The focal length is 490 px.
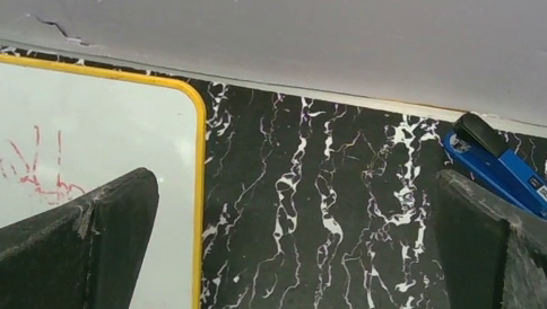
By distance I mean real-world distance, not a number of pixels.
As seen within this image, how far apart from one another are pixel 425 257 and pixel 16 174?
41.5cm

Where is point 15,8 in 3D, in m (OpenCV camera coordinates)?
(-0.368, -0.210, 0.718)

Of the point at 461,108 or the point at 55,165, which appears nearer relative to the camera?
the point at 55,165

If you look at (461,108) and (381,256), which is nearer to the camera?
(381,256)

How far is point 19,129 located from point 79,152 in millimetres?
56

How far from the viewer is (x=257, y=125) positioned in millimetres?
649

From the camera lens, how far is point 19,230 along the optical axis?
0.099 m

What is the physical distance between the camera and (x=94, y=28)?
71.0 centimetres

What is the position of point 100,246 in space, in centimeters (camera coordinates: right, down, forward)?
(-3.8, 2.0, 11.5)

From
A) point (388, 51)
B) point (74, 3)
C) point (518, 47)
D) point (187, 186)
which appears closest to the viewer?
point (187, 186)

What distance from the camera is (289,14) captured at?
1.929 feet

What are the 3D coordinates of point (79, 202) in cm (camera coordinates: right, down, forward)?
(-4.3, 1.1, 11.5)

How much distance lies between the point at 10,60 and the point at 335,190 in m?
0.361

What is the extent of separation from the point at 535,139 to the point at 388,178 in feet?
0.668

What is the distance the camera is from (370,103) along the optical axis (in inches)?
25.73

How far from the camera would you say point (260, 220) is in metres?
0.580

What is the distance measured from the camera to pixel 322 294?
0.531 metres

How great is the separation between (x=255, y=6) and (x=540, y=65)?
35.1 cm

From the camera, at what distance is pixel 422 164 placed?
1.969 ft

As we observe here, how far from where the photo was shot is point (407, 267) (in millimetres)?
537

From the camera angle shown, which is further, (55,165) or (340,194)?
(340,194)

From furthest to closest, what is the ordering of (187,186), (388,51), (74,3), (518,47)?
(74,3) → (388,51) → (518,47) → (187,186)

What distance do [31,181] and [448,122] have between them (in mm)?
481
